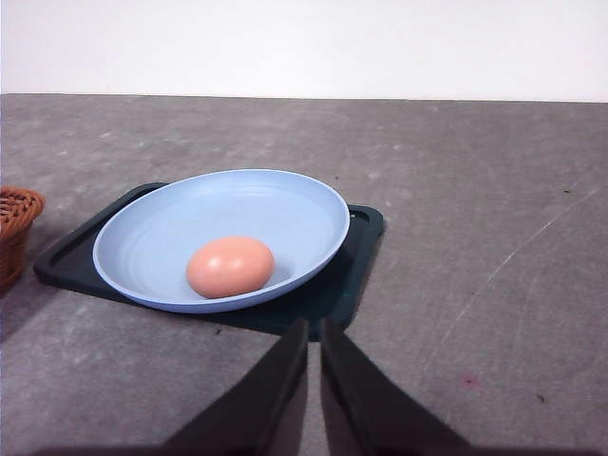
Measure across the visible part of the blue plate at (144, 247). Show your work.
True span ≈ 19.1 cm
Opposite edges: (95, 267), (348, 216)
Span in the image = √((348 − 95)² + (267 − 216)²) = 258 px
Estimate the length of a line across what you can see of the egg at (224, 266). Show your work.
True span ≈ 6.0 cm
Opposite edges: (186, 274), (272, 257)
Span in the image = √((272 − 186)² + (274 − 257)²) = 88 px
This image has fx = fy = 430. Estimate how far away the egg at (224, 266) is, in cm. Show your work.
Depth = focal length × true span ÷ span in the image = 430 × 6.0 ÷ 88 = 29.3 cm
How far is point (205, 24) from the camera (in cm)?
73.3
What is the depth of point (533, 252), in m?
0.347
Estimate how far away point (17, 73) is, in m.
0.878
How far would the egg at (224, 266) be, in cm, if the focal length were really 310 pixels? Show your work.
Depth = focal length × true span ÷ span in the image = 310 × 6.0 ÷ 88 = 21.1 cm
